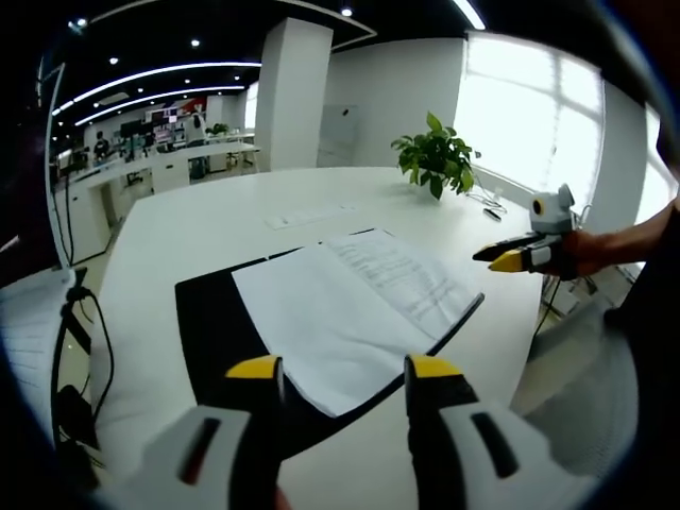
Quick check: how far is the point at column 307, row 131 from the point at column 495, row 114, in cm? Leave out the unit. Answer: 237.2
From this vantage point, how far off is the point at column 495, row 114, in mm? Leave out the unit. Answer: 1623
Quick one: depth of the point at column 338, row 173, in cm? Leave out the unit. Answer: 113.4
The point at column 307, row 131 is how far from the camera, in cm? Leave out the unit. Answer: 268.0
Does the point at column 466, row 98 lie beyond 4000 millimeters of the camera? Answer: no
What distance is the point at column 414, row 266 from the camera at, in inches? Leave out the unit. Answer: 17.0
